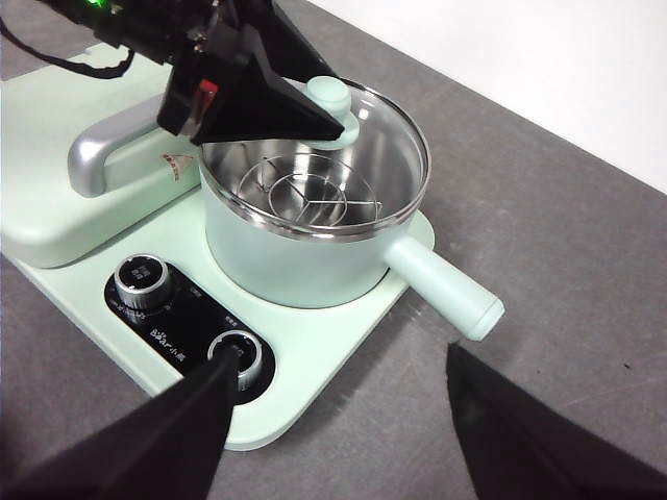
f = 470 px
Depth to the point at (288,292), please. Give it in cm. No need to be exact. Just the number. 32
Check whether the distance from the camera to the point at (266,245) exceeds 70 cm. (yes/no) no
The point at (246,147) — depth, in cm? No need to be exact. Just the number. 35
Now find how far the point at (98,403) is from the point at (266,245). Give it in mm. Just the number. 170
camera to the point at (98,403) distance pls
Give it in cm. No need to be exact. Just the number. 33
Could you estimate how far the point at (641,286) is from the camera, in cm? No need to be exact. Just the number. 49
